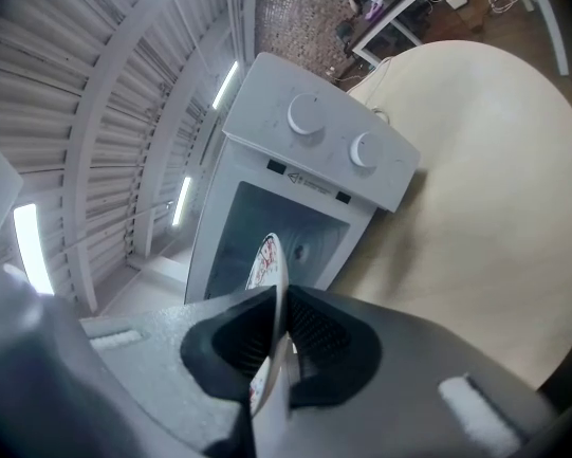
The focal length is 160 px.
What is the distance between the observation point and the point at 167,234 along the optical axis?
3781mm

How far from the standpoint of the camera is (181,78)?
1701 millimetres

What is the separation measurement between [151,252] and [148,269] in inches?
23.37

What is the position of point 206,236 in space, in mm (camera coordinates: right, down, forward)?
(-105, 11, 202)

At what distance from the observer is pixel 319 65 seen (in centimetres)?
249.9

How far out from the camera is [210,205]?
7.31 inches

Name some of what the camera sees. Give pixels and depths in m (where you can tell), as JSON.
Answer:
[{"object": "plate", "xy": [268, 259]}, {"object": "microwave", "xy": [306, 144], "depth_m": 0.145}]

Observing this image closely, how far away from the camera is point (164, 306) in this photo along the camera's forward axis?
233.5 centimetres

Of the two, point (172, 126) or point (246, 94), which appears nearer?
point (246, 94)

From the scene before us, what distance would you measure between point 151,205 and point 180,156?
1.565 metres

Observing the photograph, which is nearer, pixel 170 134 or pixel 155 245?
pixel 170 134

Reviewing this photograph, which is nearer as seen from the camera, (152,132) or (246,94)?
(246,94)

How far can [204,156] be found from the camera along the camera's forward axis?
396.8 cm

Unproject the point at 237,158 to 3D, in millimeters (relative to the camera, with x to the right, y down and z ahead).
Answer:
(-56, -80, 167)

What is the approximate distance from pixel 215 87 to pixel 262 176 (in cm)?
486.0

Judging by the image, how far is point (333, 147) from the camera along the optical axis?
0.149 m

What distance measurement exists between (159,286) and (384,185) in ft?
12.298

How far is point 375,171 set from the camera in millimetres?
167
